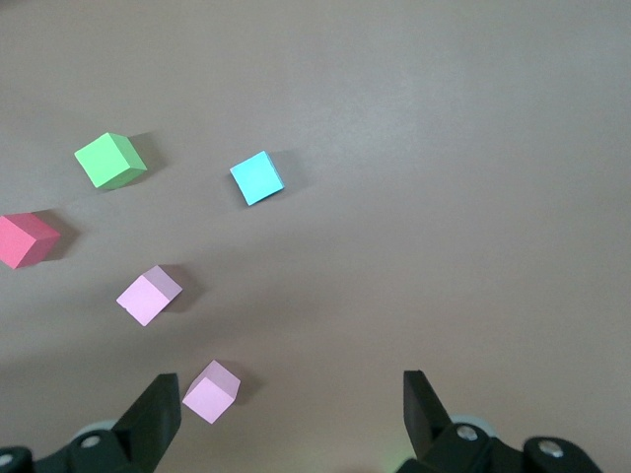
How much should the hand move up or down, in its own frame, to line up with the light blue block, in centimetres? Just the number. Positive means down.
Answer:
-10.1
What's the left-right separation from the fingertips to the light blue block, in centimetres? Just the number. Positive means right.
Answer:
-7.4
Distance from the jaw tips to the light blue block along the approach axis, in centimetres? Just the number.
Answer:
41.4
